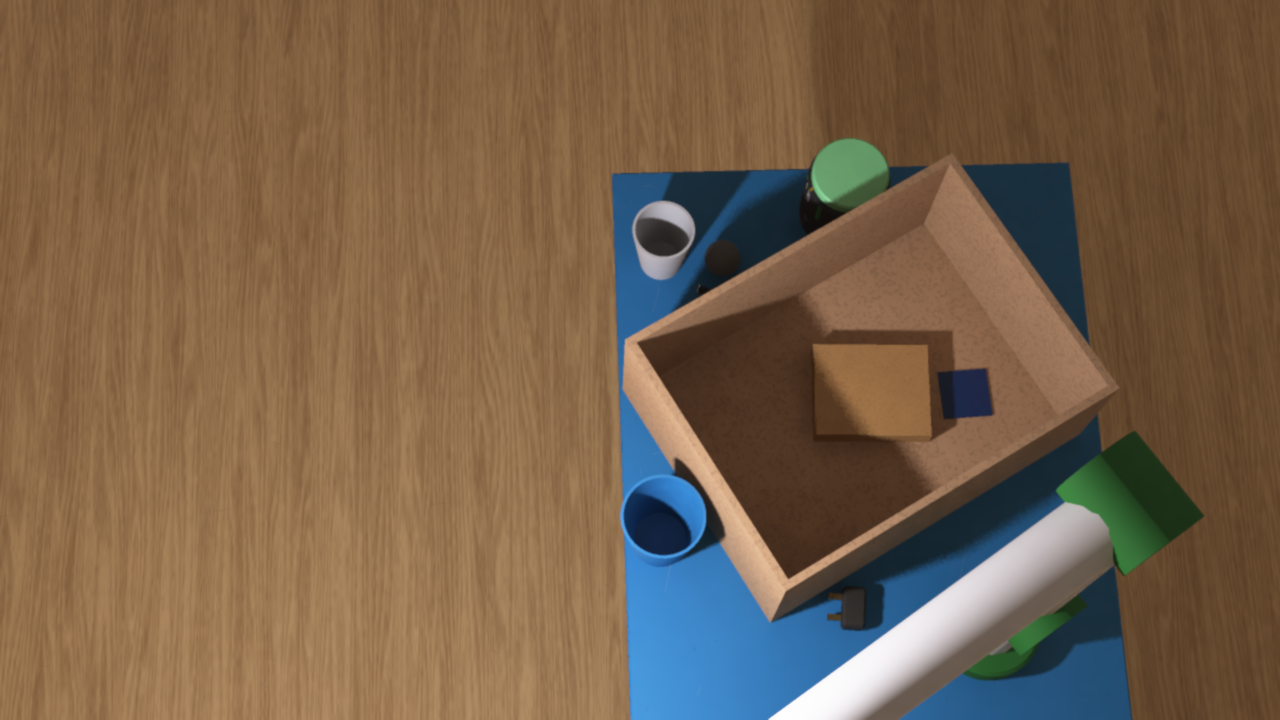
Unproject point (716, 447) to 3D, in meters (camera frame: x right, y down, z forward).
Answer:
(0.083, 0.095, 2.091)

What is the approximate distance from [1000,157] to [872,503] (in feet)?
3.437

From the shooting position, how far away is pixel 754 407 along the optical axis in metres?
2.106

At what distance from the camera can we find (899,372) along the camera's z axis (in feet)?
6.868

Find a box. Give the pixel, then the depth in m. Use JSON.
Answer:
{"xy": [871, 393], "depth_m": 2.085}

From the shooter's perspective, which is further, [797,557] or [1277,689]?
[1277,689]

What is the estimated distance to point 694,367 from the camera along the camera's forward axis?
6.951 ft

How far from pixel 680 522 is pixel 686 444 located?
0.148 m

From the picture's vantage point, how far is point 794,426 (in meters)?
2.100

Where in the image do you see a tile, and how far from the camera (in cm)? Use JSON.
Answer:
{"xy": [964, 393], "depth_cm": 211.4}

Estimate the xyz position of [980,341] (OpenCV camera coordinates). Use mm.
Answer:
(376, -20, 2135)

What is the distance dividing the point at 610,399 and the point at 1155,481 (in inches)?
53.81

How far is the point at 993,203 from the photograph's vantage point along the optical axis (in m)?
2.190

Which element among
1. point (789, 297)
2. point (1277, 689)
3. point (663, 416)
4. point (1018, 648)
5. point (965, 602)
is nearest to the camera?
point (965, 602)

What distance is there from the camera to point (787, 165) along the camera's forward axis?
116.24 inches

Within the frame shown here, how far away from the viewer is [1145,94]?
9.853 ft

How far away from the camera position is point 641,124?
296.8cm

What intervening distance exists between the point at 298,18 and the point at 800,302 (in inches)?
47.75

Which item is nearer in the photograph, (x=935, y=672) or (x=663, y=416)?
(x=935, y=672)
